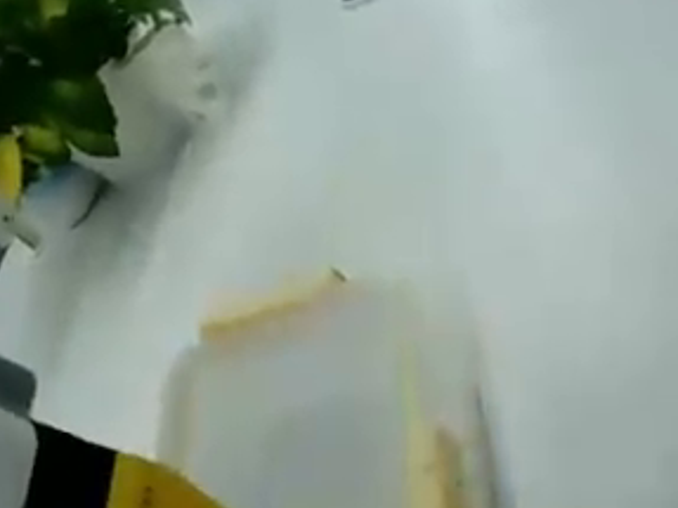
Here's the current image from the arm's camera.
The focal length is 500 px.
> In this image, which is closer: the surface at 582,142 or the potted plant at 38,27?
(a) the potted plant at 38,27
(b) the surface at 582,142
b
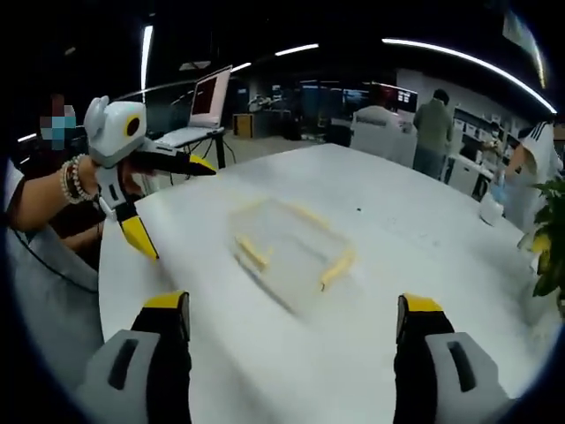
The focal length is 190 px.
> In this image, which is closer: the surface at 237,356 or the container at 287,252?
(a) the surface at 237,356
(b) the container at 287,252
a
